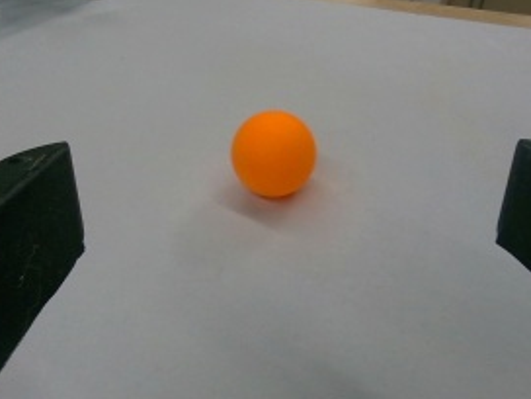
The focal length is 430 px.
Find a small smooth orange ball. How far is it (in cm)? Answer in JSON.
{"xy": [276, 145], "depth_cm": 18.7}
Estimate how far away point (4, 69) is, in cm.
34.9
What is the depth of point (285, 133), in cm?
19.0
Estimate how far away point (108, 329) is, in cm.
15.3
